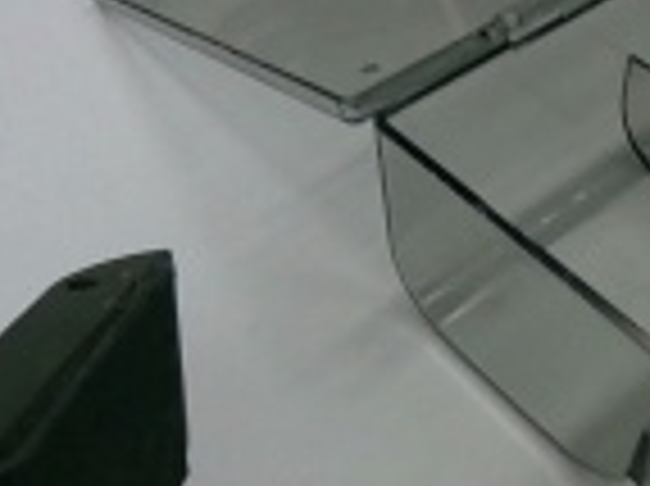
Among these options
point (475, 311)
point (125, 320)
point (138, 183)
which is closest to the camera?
point (125, 320)

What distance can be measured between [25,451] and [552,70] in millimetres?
135

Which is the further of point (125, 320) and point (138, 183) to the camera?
point (138, 183)

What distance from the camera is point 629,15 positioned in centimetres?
18.2

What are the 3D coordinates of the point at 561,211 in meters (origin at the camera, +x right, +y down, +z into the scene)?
(0.049, -0.007, 0.198)

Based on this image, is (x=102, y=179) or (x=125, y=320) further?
(x=102, y=179)

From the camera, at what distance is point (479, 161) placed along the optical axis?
18.3cm

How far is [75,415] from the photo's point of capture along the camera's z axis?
73 millimetres

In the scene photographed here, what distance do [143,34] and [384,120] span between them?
11.5 centimetres

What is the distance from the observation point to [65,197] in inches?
8.54

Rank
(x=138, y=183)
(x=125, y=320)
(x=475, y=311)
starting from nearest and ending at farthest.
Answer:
1. (x=125, y=320)
2. (x=475, y=311)
3. (x=138, y=183)

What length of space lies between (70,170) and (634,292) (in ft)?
0.403

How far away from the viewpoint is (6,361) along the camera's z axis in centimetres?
7.7

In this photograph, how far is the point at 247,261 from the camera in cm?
20.0

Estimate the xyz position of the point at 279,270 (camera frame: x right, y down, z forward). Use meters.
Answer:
(-0.008, 0.005, 0.198)

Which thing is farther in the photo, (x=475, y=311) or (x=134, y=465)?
(x=475, y=311)

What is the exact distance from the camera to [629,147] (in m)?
0.205

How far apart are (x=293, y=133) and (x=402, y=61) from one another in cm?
3.4

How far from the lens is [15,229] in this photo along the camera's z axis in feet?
0.697

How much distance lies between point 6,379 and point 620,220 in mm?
147

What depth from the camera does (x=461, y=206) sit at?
0.479 feet

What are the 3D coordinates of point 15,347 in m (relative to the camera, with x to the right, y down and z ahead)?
(-0.023, 0.008, 0.079)

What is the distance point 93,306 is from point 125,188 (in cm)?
13.6
